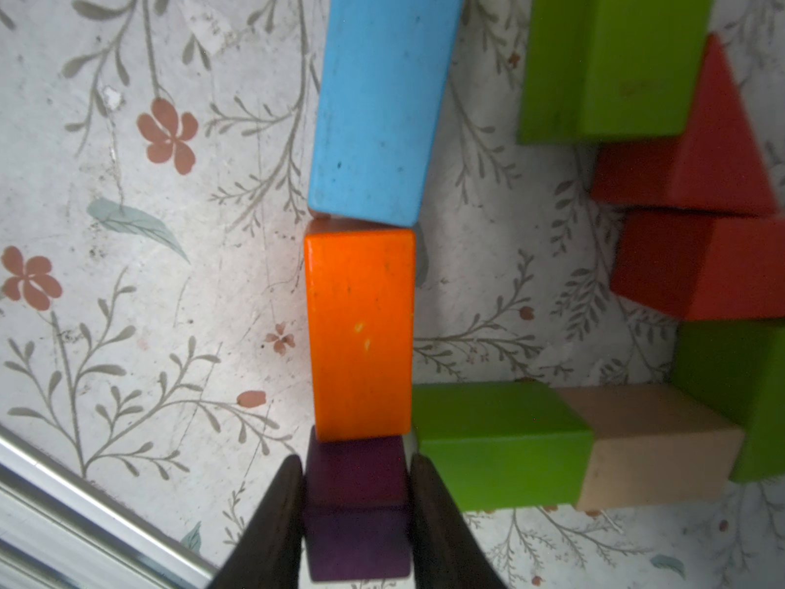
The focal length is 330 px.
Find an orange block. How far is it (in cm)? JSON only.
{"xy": [357, 254], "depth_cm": 8.5}
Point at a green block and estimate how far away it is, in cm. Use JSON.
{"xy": [504, 440], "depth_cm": 10.7}
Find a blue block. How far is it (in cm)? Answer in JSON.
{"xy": [390, 40], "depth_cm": 7.3}
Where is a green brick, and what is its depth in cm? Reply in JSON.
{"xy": [615, 54], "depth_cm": 7.8}
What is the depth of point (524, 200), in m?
0.115
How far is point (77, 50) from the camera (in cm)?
9.0
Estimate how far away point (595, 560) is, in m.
0.173
